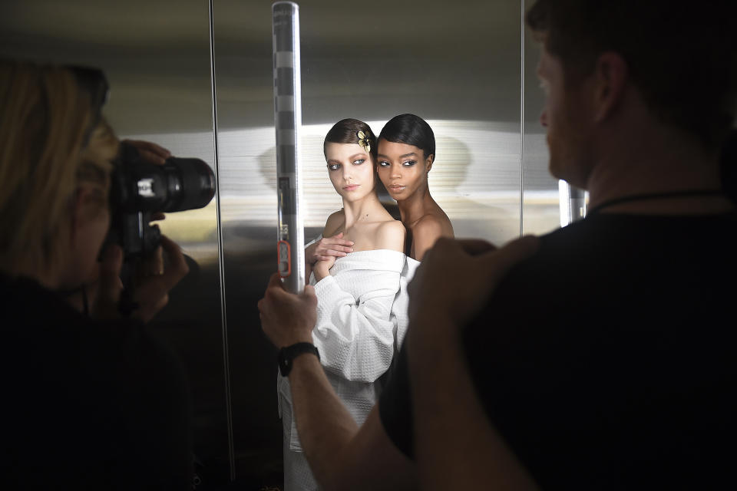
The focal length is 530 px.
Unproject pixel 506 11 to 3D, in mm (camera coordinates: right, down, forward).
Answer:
(543, -924, 2086)

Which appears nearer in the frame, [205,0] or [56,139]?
[56,139]

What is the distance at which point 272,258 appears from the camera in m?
2.09

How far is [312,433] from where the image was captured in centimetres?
76

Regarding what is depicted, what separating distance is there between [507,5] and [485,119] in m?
0.46

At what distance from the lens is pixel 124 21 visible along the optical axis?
1261 millimetres

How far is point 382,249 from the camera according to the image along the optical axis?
75.2 inches

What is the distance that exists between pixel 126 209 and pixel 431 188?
58.6 inches

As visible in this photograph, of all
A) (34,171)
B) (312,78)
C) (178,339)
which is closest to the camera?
(34,171)

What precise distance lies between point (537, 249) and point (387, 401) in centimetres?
24

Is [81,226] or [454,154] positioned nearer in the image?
[81,226]

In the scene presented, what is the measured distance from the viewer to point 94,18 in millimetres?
1112

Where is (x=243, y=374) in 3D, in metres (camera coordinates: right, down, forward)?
(-0.48, 0.49, 2.02)

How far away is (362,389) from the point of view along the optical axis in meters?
1.87

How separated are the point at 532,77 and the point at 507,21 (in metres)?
0.24

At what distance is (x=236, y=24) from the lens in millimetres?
1926

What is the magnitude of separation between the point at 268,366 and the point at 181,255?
1351 millimetres

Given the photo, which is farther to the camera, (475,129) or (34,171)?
(475,129)

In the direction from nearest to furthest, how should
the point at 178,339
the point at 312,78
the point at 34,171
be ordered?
the point at 34,171
the point at 178,339
the point at 312,78

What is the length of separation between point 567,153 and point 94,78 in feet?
1.80

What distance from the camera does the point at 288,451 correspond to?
185cm

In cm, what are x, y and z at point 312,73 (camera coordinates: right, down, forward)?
(-21, -63, 195)

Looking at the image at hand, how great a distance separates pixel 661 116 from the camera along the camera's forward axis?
1.72ft
